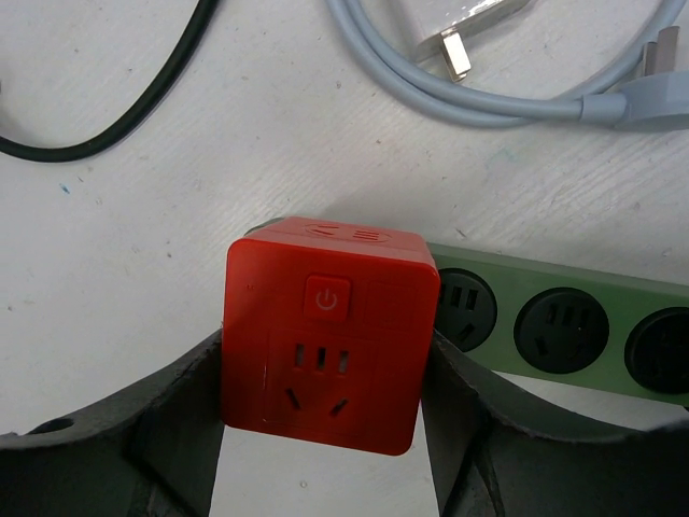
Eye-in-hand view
(1) Please report the distance between the lens and the spot at pixel [656, 147].
Solution: Somewhere near 0.178 metres.
(2) Range to the spot at pixel [114, 234]?
Solution: Estimated at 0.215 metres.
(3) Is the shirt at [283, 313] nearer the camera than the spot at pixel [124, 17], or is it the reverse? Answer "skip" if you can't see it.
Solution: skip
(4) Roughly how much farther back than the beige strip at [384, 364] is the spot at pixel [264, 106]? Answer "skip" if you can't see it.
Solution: skip
(5) Find the red cube plug and give the pixel. Answer "skip" if you can't see it.
Solution: [328, 345]
